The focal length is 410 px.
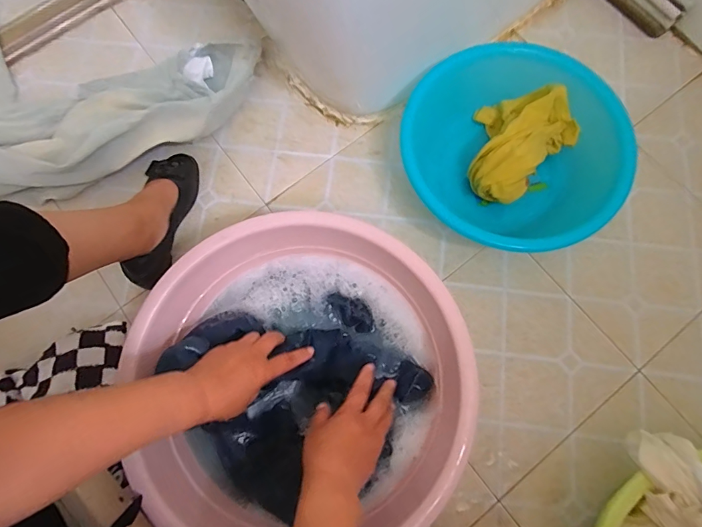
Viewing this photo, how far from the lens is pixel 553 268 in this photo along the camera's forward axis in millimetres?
686

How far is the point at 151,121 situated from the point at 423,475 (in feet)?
2.200

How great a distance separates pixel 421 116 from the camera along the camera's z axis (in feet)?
2.220

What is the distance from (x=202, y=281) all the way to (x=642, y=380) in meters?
0.690

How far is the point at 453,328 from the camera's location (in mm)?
496

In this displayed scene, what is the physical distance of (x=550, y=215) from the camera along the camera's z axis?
2.302 feet

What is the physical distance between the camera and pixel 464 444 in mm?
461

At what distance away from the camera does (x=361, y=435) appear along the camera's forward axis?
0.442 m

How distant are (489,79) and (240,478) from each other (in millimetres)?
722

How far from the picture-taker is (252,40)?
0.788 meters

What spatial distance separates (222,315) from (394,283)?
0.242 metres

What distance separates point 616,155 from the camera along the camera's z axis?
2.171ft

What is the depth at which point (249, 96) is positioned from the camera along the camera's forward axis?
0.788m

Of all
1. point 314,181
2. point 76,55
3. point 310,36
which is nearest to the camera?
point 310,36

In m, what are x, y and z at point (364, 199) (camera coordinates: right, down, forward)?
(0.024, -0.117, 0.745)

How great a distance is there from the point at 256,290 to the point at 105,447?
0.289 metres

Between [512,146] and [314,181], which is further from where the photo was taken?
[314,181]

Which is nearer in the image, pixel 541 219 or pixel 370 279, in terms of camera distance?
pixel 370 279

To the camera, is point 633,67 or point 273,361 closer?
point 273,361

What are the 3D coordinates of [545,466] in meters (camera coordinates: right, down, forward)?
(0.294, 0.307, 0.618)

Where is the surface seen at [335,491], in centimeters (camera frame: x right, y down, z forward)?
(-1.4, 21.2, 37.9)

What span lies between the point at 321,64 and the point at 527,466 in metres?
0.697

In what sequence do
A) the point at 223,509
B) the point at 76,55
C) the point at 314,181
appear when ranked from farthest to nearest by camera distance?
the point at 76,55
the point at 314,181
the point at 223,509
